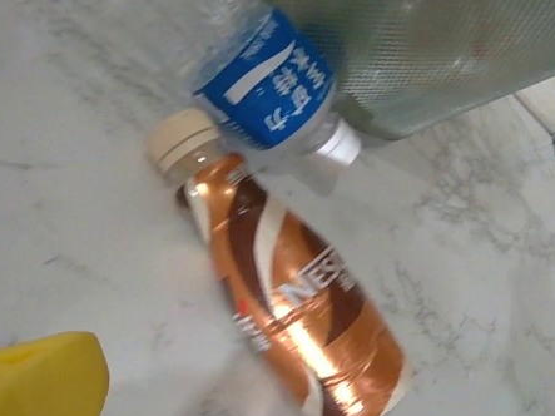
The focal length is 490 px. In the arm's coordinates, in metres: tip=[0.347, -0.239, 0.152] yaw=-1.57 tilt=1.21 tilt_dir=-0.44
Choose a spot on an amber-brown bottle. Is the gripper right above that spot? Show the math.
Amber-brown bottle: at (292, 311)
Where the gripper would land: (65, 405)
Offset right in the picture ≈ 0.064 m
Offset up in the picture ≈ 0.040 m
Picture right, in the arm's axes = (cos(yaw), sin(yaw)) = (cos(-1.57), sin(-1.57)) = (0.001, -1.000)
Picture up, in the arm's axes = (-sin(yaw), cos(yaw)) = (1.000, 0.001)
Move = offset right * picture right + offset up * picture up = 0.064 * (0.001, -1.000) + 0.040 * (1.000, 0.001) = (0.040, -0.064) m
Goal = tip + move = (0.347, -0.239) + (0.040, -0.064) = (0.387, -0.303) m
Length of the move = sqrt(0.040^2 + (-0.064)^2) = 0.075 m
Lined up (within 0.02 m)? 0.075 >= 0.02, so no
